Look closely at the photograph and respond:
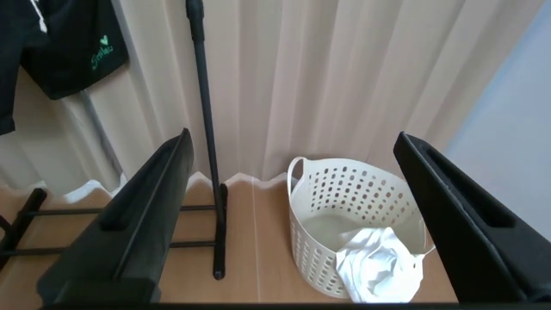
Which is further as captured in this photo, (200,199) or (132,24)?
(200,199)

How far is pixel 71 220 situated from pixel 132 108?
1.748 ft

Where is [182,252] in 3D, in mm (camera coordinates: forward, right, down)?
(1031, -332, 359)

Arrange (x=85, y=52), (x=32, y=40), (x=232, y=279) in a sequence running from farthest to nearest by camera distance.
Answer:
(x=232, y=279) → (x=85, y=52) → (x=32, y=40)

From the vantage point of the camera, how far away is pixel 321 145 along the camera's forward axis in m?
1.143

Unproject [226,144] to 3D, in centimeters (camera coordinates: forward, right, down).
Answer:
(112.1, -18.3, -4.8)

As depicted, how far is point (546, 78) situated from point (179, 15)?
1107 mm

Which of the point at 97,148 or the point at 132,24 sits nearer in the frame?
the point at 132,24

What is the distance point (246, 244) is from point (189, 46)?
0.728m

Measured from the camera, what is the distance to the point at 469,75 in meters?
0.979

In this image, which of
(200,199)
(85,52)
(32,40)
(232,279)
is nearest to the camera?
(32,40)

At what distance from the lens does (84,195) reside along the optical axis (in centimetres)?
117.5

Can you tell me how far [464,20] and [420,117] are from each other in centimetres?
37.5

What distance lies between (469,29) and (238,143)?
89.2cm

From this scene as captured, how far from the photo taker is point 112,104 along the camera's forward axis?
0.916 m

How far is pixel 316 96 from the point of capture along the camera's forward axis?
97.3 centimetres

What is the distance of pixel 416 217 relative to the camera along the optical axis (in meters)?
0.866

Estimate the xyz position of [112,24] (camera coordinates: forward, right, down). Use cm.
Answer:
(73.1, -42.5, -35.0)

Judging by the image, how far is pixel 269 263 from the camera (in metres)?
1.024

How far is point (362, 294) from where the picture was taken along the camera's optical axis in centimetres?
69.5

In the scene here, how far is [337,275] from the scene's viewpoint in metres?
0.799

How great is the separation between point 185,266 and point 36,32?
2.623 feet

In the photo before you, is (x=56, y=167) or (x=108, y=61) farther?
(x=56, y=167)
